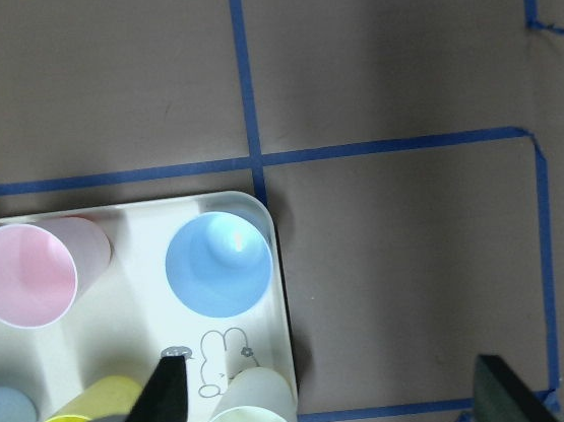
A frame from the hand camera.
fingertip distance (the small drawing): 29.6cm.
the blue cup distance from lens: 40.6cm.
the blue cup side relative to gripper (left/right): Left.
